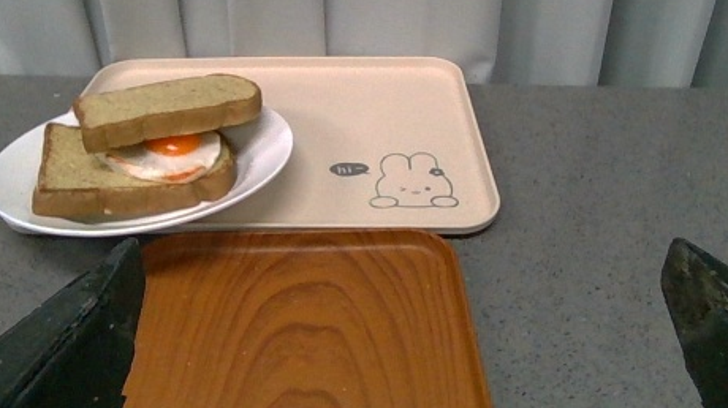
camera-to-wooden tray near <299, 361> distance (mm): 365
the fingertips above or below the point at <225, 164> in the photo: below
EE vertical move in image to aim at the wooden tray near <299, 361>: down
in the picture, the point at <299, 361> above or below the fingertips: below
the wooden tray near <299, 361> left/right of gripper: left
